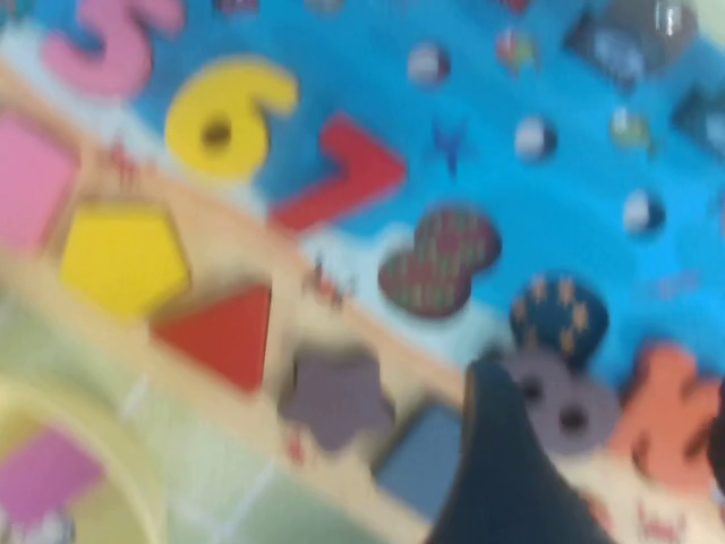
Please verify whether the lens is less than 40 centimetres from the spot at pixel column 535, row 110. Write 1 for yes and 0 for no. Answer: 1
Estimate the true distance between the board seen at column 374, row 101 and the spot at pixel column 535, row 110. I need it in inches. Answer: 1.8 inches
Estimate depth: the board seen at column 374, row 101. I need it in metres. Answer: 0.198 metres
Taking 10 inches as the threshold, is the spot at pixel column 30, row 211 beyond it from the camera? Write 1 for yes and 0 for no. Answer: 0
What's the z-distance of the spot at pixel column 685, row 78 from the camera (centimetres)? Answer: 19.6 centimetres
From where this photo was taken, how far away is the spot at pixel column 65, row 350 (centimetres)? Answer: 20.6 centimetres
